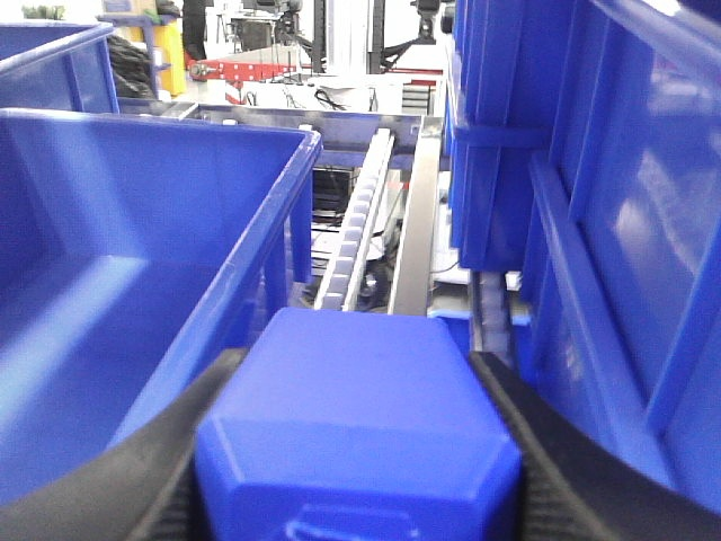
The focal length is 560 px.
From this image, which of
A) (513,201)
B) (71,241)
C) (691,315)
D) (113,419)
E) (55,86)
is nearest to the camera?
(691,315)

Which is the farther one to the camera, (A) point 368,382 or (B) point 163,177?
(B) point 163,177

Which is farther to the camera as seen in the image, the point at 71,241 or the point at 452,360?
the point at 71,241

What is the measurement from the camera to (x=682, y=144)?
0.838 feet

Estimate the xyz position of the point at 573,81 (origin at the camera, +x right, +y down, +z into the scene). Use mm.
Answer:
(170, -137, 449)

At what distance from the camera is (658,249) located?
27.5 centimetres

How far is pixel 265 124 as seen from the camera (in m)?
1.051

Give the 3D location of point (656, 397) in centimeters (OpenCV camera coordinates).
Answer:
(12.5, 6.2, 23.9)

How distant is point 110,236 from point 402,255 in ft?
1.090

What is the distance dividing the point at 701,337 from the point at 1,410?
1.620 ft

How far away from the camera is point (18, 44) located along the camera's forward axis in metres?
0.931

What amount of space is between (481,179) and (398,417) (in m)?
0.505

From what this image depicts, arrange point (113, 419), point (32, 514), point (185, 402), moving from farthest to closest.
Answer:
point (113, 419), point (185, 402), point (32, 514)

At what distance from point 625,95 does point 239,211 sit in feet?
1.283

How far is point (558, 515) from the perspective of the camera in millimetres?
68

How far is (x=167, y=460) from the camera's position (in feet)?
0.250

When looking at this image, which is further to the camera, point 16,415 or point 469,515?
point 16,415

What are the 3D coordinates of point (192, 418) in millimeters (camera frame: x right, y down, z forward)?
(-26, 26, 87)

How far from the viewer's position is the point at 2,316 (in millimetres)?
557

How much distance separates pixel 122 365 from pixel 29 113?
289 mm

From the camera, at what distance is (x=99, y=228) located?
0.634 m

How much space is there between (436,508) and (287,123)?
1.043 meters

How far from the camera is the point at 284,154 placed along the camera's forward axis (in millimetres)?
552
